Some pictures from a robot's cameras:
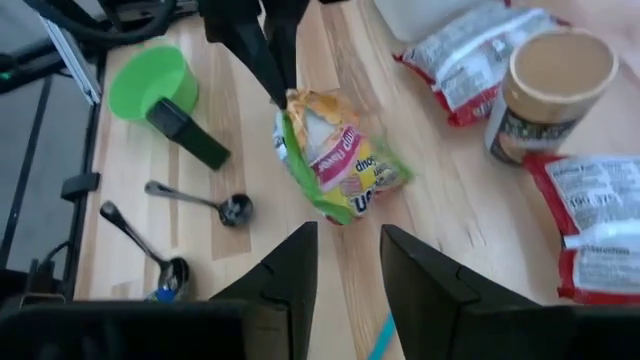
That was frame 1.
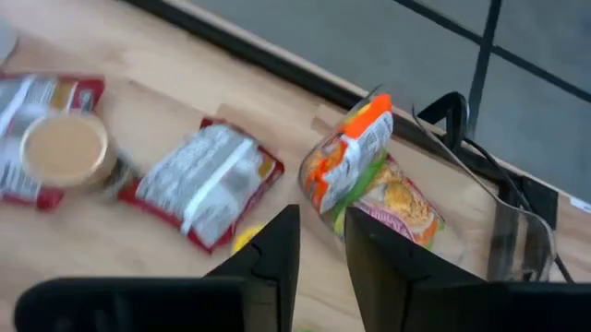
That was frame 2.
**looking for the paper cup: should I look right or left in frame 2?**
Left.

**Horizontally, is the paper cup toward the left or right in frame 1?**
Right.

